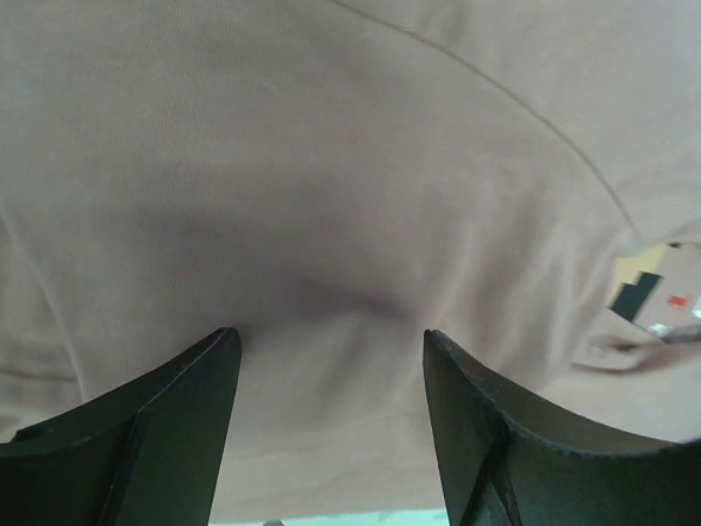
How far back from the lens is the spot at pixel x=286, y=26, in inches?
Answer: about 4.8 in
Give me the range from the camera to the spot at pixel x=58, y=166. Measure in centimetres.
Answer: about 12.3 cm
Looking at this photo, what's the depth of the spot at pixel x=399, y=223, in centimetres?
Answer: about 15.9 cm
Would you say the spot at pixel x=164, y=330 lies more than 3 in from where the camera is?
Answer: yep
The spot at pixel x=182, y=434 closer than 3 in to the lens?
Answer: nope
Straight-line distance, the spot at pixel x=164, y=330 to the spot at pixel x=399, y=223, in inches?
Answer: about 3.4 in
